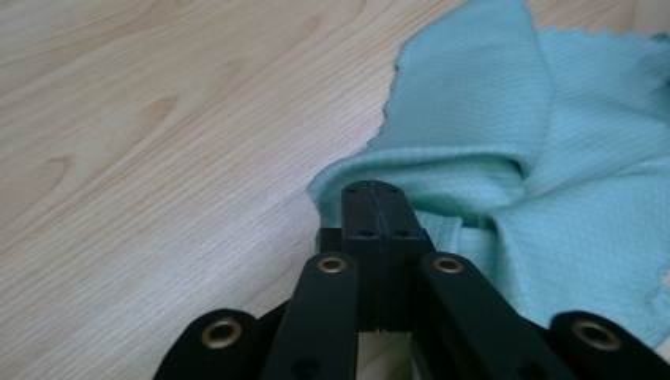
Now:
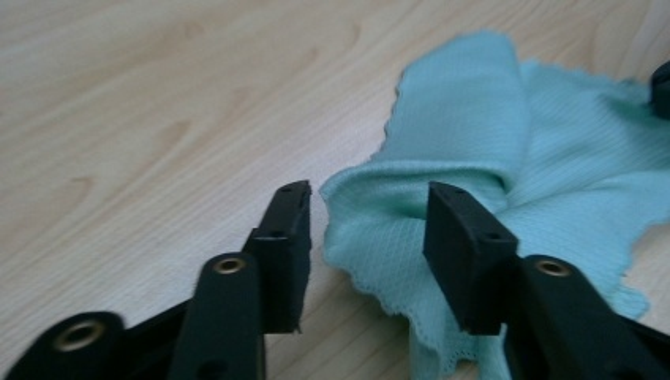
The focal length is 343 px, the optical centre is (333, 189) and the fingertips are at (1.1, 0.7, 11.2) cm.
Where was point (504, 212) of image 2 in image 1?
[524, 204]
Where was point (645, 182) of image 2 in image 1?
out of view
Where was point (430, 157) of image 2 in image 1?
[434, 142]
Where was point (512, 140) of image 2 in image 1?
[531, 117]
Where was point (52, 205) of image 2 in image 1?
[28, 187]
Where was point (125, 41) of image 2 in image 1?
[111, 9]
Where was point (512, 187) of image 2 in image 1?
[531, 173]
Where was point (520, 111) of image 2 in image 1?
[539, 83]
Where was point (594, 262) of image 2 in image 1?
[631, 260]
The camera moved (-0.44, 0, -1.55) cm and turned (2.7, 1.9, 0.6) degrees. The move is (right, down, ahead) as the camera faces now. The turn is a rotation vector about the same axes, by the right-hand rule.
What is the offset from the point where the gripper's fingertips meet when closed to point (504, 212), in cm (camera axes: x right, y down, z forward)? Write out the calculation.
Same point in image 1: (524, 204)
Lens distortion: small
Corrected for the turn = (524, 204) rotated by (-2.7, -1.9, -0.6) degrees = (510, 218)
Parallax in x = 510 - 504 = 6 px, too small to triangulate
Depth by eye ~ 11.2 cm
Right of the camera = (x - centre x) * depth / focal length = (504 - 333) * 11.2 / 343 = 5.6 cm
Down from the camera = (y - centre y) * depth / focal length = (212 - 189) * 11.2 / 343 = 0.8 cm
Offset = (right, down, depth) - fingertips = (5.6, 0.8, 11.2) - (1.1, 0.7, 11.2) = (4.5, 0.1, 0.0) cm
Would the fingertips close on that exact spot? maybe
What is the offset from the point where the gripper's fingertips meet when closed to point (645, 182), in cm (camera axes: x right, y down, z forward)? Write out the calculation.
Same point in image 1: out of view, so can't triangulate
Depth by eye ~ 13.5 cm
Right of the camera = (x - centre x) * depth / focal length = (645 - 333) * 13.5 / 343 = 12.3 cm
Down from the camera = (y - centre y) * depth / focal length = (182 - 189) * 13.5 / 343 = -0.3 cm
Offset = (right, down, depth) - fingertips = (12.3, -0.3, 13.5) - (1.1, 0.7, 11.2) = (11.2, -1.0, 2.3) cm
Would the fingertips close on that exact spot? no
